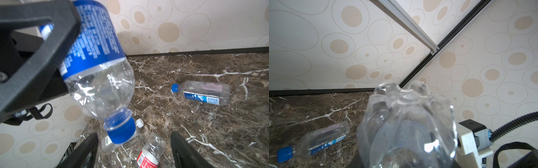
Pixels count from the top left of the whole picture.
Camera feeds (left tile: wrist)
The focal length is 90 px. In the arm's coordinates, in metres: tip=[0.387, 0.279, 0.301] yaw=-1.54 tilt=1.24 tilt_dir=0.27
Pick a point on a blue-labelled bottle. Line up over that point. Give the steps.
Blue-labelled bottle: pixel (99, 69)
Spot straight below the gripper: (133, 136)
Offset right in the image ~ 0.011 m (measured parallel to the ground, though from here the point appears left of the landing spot)
Offset up in the image ~ 0.031 m
Image right, in the arm's axes = (cos(yaw), sin(yaw)) = (cos(-1.54), sin(-1.54)) = (0.031, -1.000)
Image up, in the arm's axes = (-sin(yaw), cos(yaw)) = (1.000, 0.031)
Move = offset right * image right + offset up * image up = 0.011 * (0.031, -1.000) + 0.031 * (1.000, 0.031) = (0.031, -0.010) m
Target = tip + move = (0.387, 0.279) + (0.031, -0.010) = (0.418, 0.269) m
Length of the move = sqrt(0.031**2 + (-0.010)**2) = 0.033 m
Already lined up (within 0.02 m)? 0.033 >= 0.02, so no
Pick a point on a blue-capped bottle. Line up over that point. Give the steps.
Blue-capped bottle: pixel (204, 93)
Spot straight below the gripper: (133, 136)
Offset right in the image ~ 0.101 m
Offset up in the image ~ 0.136 m
Image right, in the arm's axes = (cos(yaw), sin(yaw)) = (cos(-1.54), sin(-1.54)) = (0.031, -1.000)
Image up, in the arm's axes = (-sin(yaw), cos(yaw)) = (1.000, 0.031)
Move = offset right * image right + offset up * image up = 0.101 * (0.031, -1.000) + 0.136 * (1.000, 0.031) = (0.139, -0.097) m
Target = tip + move = (0.387, 0.279) + (0.139, -0.097) = (0.526, 0.182) m
Length of the move = sqrt(0.139**2 + (-0.097)**2) = 0.169 m
Already lined up (within 0.02 m)? 0.169 >= 0.02, so no
